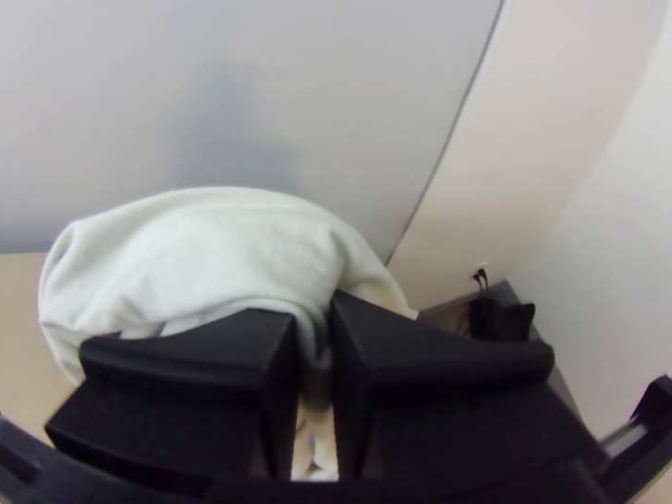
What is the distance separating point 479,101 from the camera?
1.662ft

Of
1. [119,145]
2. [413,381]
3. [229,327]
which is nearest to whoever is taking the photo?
[413,381]

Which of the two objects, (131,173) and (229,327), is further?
(131,173)

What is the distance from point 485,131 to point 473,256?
589 mm

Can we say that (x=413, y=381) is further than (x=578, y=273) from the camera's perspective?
No

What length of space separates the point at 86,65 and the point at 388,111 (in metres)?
0.437

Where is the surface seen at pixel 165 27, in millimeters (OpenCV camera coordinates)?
(-186, -241, 250)

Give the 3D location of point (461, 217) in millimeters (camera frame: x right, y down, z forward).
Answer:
(342, -86, 823)

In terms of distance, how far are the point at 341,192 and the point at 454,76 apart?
0.291 metres

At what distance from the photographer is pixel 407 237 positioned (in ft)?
2.597

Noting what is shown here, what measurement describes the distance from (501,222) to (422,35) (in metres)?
0.758

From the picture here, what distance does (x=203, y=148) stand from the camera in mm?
399

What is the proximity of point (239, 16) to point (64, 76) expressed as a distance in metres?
0.226

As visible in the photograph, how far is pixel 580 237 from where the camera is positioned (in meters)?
1.097

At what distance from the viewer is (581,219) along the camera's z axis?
3.520ft

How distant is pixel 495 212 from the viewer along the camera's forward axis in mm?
881

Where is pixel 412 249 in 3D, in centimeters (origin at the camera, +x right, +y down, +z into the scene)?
(20.5, -0.4, 85.1)

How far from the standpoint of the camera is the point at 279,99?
38.4cm

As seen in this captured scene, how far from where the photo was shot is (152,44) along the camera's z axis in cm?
25.8

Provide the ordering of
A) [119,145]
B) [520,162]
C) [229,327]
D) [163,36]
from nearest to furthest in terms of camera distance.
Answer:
[229,327], [163,36], [119,145], [520,162]

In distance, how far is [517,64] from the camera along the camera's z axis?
1.507 ft

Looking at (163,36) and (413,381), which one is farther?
(163,36)

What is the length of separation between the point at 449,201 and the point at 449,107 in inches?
10.84
